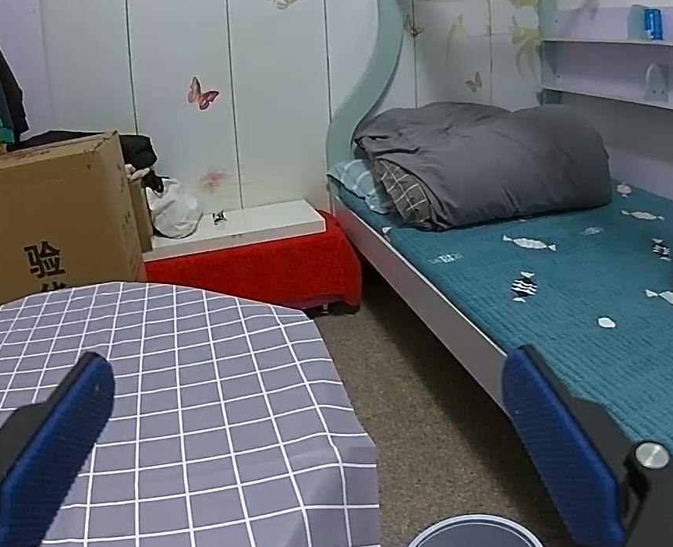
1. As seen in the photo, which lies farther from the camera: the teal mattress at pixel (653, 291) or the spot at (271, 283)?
The spot at (271, 283)
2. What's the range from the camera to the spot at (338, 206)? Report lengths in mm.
Roughly 1993 millimeters
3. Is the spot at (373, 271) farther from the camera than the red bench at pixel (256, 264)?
Yes
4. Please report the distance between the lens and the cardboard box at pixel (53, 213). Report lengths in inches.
Roughly 43.1 inches
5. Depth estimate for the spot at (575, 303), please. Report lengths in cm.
Roughly 103.3 centimeters
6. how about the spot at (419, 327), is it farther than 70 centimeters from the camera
Yes
